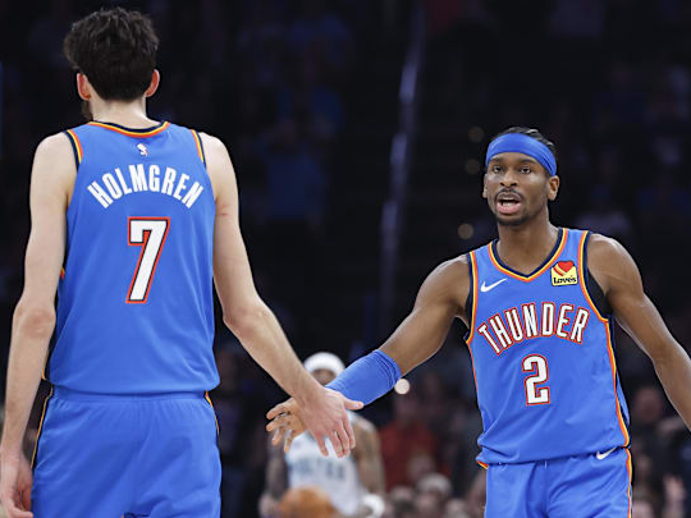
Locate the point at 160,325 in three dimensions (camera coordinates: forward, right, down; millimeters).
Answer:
(8142, -549, 198)

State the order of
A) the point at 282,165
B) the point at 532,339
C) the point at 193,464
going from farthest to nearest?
the point at 282,165, the point at 532,339, the point at 193,464

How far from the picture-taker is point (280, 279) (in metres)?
26.4

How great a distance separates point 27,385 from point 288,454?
37.8ft

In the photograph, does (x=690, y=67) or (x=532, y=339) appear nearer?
(x=532, y=339)

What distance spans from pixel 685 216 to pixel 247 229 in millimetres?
4241

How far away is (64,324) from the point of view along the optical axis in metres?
8.10

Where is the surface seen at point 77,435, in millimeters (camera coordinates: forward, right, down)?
(7923, -775, 510)

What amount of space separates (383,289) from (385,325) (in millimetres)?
475

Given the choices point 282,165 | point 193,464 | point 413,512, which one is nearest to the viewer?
point 193,464

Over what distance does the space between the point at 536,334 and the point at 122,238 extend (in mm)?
2916

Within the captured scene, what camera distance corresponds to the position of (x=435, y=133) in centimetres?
2952

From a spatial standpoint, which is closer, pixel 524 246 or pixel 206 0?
pixel 524 246

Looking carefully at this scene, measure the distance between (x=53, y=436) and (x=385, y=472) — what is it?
14.5 metres

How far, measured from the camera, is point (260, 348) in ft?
28.3

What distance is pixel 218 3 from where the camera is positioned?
1198 inches

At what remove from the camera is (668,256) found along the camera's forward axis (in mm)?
25583

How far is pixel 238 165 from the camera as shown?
27519 mm

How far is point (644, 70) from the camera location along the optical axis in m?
29.0

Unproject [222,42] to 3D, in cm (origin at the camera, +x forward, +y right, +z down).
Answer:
(2999, -135, -237)

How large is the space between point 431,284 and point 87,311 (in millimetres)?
3360

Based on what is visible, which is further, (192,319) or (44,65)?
(44,65)

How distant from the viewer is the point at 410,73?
2832cm
